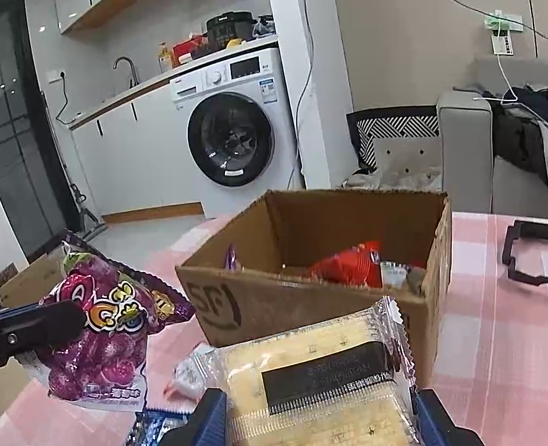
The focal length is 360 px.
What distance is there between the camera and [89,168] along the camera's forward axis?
2.402 metres

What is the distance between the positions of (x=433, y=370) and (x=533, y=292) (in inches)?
5.90

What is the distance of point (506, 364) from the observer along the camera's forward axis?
21.5 cm

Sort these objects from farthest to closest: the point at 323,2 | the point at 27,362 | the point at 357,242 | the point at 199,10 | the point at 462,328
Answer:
the point at 199,10, the point at 323,2, the point at 357,242, the point at 462,328, the point at 27,362

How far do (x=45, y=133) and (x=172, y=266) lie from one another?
7.928ft

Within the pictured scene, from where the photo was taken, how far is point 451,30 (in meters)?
1.597

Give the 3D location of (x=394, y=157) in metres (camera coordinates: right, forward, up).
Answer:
(0.642, 1.867, 0.380)

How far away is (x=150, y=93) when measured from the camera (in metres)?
1.871

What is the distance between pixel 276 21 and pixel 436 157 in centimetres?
104.9

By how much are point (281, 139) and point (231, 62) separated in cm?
44.8

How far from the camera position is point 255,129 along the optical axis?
162.0cm

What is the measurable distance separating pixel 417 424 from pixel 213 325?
0.721 ft

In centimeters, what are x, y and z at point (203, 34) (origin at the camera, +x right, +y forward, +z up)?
(-46.7, 200.6, 120.8)

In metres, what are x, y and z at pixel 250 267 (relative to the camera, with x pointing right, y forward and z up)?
(-0.023, 0.349, -0.043)

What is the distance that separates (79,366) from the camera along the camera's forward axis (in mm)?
169

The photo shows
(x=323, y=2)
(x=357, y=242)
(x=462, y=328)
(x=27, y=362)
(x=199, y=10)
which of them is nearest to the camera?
(x=27, y=362)

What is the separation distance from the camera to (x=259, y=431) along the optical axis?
9.2cm

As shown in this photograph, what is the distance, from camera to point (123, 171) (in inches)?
88.78

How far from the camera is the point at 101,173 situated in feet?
7.773

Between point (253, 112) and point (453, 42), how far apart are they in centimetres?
116.0

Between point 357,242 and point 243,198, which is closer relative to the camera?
point 357,242

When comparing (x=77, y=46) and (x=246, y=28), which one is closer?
(x=246, y=28)

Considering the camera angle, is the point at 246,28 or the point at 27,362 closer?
the point at 27,362
